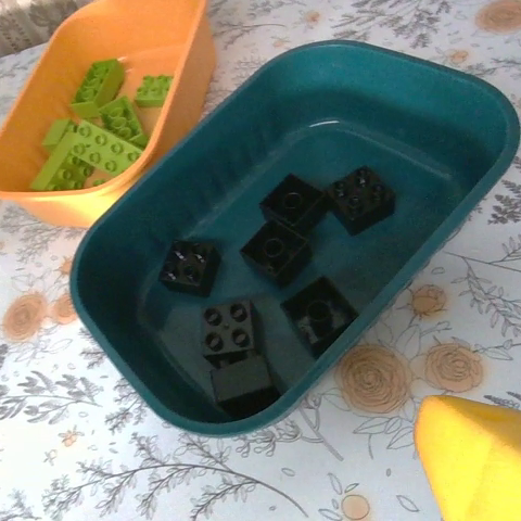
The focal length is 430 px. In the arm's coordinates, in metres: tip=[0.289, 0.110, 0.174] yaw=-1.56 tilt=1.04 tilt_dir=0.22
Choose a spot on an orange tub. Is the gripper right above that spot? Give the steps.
Orange tub: at (157, 37)
Where the gripper would land: (308, 481)
Error right in the image ≈ -0.084 m
Error up in the image ≈ 0.404 m
Image right, in the arm's axes = (cos(yaw), sin(yaw)) = (cos(-1.56), sin(-1.56)) = (0.011, -1.000)
Image up, in the arm's axes = (-sin(yaw), cos(yaw)) = (1.000, 0.011)
Move = error right × image right + error up × image up = -0.084 × (0.011, -1.000) + 0.404 × (1.000, 0.011) = (0.403, 0.088) m
Goal = tip + move = (0.289, 0.110) + (0.403, 0.088) = (0.692, 0.198) m
Length of the move = √(0.403² + 0.088²) = 0.412 m
Lined up (within 0.02 m)? 0.412 ≥ 0.02, so no
